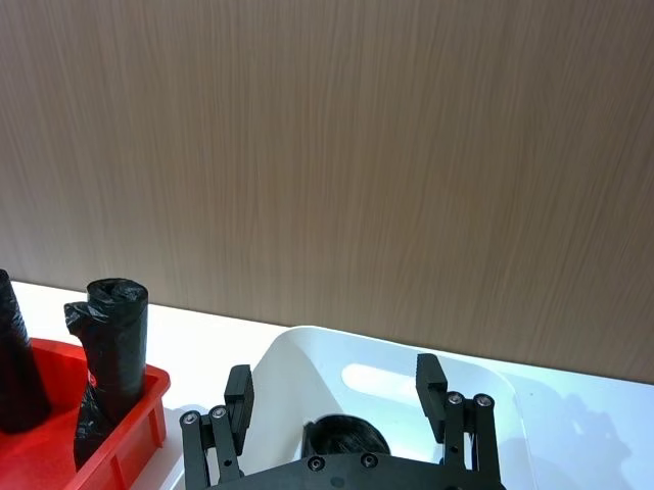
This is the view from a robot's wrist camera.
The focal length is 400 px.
**Question:** What is the depth value of the white box at (296,352)? Answer in centimetres. No need to be exact.
**Answer:** 36 cm

**Question:** Checking: how far is the spot at pixel (508,88) from my camera right now? Answer in centimetres. No need to be exact.
**Answer:** 38 cm

**Question:** delta depth the spot at pixel (527,297) vs the spot at pixel (238,394)? Answer in centimetres. No need to be exact.
**Answer:** 32 cm

**Question:** Tell me the distance between the camera and the spot at pixel (597,425). Answer in centimetres. No need to be exact.
**Answer:** 42 cm

**Question:** Now find how far the white box at (296,352) is from the spot at pixel (597,425). Answer in centimetres. No need to be exact.
**Answer:** 33 cm

